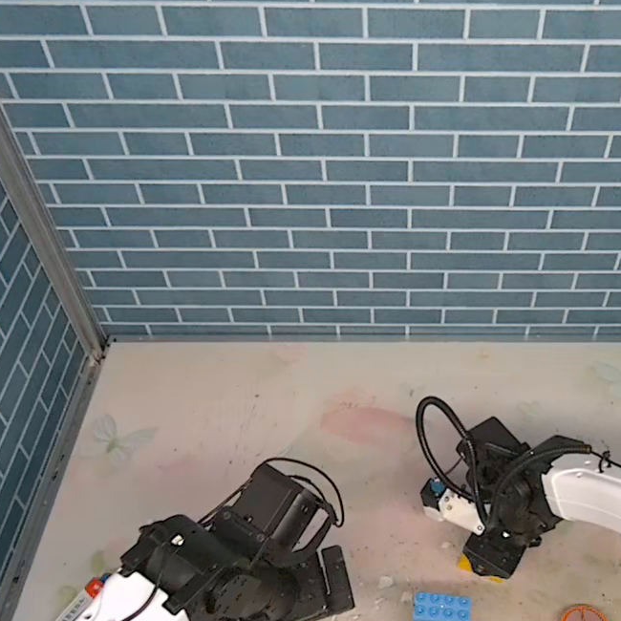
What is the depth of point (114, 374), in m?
1.20
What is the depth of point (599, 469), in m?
0.66
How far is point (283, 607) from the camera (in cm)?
65.2
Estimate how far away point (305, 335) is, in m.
1.26
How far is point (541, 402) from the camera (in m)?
1.15
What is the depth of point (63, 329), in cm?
118.8
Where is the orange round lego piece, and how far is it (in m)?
(577, 620), 0.886 m
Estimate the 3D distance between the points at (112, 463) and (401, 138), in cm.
64.7
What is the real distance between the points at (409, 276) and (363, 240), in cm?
10.1
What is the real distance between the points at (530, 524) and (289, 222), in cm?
60.1
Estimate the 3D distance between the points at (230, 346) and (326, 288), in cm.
20.7
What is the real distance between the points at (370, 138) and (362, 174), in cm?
5.7
